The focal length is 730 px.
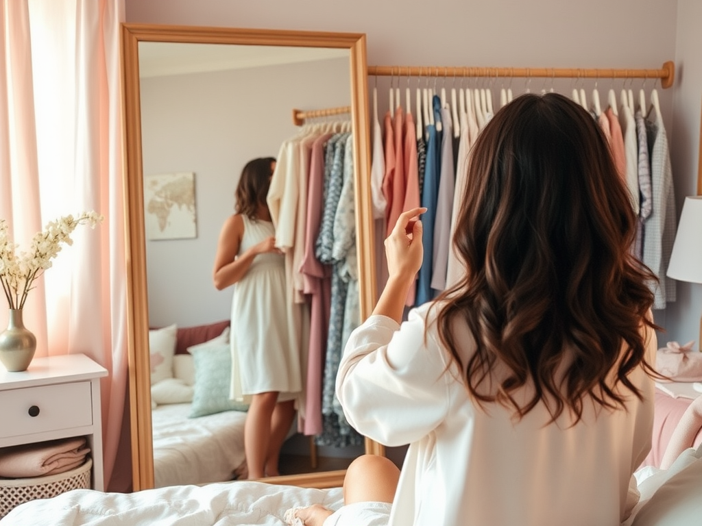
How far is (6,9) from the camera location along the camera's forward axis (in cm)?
256

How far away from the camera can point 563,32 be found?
3.17 m

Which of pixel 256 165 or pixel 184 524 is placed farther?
pixel 256 165

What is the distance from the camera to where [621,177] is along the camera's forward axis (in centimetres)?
112

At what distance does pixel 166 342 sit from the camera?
2738 mm

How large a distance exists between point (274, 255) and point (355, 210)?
368 mm

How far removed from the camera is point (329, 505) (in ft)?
5.98

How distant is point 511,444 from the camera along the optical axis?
1.10 m

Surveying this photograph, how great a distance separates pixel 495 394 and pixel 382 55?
7.40 feet

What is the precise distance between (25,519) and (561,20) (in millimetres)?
2782

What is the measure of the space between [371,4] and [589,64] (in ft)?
3.28

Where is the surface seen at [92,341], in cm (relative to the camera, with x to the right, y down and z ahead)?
(-96, 29, 270)

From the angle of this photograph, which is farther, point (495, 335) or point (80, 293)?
point (80, 293)

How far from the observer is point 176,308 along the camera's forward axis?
2734 mm

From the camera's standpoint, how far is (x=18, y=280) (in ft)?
8.05

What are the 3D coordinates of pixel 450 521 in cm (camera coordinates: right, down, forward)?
(15, 40, 111)

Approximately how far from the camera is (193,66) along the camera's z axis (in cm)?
270

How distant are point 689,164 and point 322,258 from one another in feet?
5.44

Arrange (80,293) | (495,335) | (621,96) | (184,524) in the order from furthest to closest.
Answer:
(621,96) > (80,293) > (184,524) > (495,335)

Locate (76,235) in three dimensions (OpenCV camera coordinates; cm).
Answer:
(-102, -10, 270)

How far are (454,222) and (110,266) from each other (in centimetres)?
131

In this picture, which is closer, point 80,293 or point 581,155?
point 581,155

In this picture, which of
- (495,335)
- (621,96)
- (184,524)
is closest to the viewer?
(495,335)
